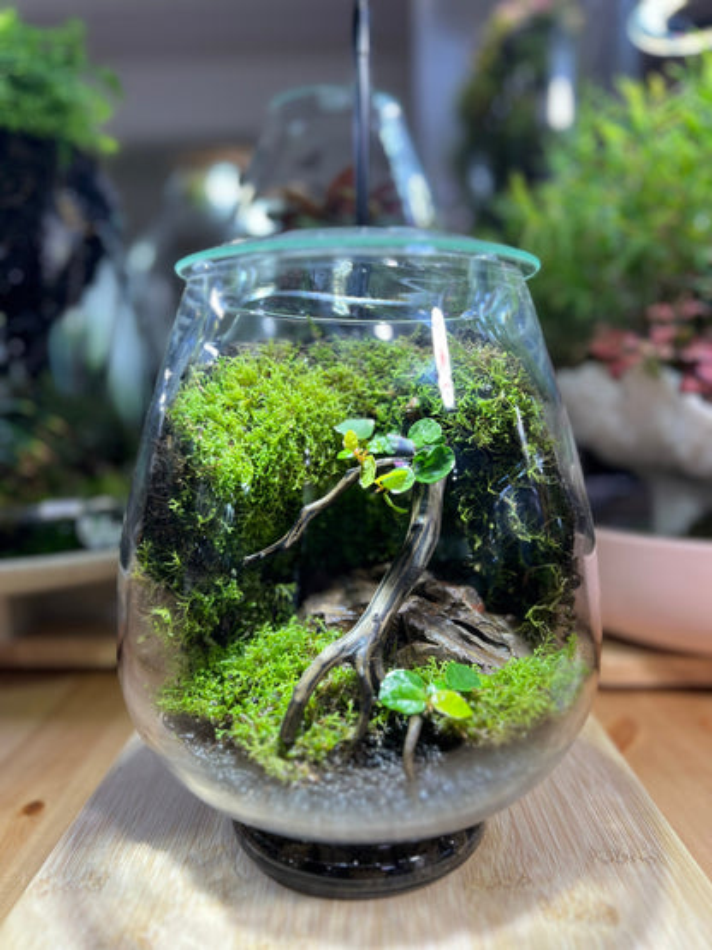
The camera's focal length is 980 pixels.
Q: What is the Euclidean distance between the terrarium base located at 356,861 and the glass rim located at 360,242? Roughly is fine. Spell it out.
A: Nineteen centimetres
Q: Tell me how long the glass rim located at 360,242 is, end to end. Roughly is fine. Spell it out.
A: Eleven centimetres
